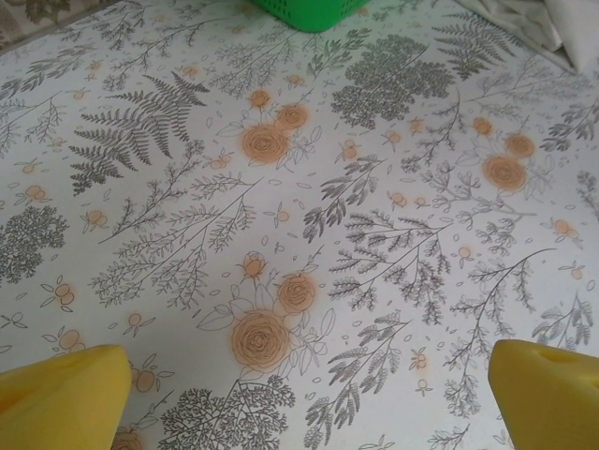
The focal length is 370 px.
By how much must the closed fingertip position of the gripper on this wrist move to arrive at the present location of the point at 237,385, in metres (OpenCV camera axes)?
(-0.044, 0.070, 0.143)

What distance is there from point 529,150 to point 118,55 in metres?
0.42

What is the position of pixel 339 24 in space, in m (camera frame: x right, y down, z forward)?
(0.042, -0.231, 0.418)

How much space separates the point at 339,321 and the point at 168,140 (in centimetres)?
21.8

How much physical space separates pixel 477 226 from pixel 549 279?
2.61 inches

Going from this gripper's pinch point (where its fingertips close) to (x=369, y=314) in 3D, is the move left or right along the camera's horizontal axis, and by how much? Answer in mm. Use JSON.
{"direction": "right", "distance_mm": 46}

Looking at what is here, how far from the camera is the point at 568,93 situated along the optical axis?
1.263 feet

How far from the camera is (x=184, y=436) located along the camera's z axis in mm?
222

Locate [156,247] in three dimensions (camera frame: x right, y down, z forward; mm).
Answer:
(-112, 17, 279)

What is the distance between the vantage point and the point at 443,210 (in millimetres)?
307

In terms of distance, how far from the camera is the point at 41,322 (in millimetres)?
249

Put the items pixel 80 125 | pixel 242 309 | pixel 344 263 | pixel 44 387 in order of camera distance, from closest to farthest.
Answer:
pixel 44 387 → pixel 242 309 → pixel 344 263 → pixel 80 125

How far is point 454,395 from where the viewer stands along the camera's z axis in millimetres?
240

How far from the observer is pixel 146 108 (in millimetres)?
344

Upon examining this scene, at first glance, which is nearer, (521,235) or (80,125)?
(521,235)

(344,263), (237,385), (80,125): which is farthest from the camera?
(80,125)

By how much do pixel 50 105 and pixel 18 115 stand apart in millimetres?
28

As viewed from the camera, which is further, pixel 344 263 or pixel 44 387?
pixel 344 263

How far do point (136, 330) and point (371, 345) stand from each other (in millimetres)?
163

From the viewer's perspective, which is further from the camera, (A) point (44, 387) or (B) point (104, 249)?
(B) point (104, 249)

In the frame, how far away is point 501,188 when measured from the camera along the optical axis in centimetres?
32.1

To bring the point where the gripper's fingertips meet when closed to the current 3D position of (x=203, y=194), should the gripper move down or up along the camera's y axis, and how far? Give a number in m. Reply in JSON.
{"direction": "up", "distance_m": 0.060}

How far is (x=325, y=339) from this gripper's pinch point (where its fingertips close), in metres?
0.17

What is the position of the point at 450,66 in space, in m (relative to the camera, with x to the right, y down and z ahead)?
(0.162, -0.174, 0.396)

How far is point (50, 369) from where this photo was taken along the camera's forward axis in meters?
0.08

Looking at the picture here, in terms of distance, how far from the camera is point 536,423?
7.7 centimetres

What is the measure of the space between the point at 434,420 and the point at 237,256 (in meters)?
0.17
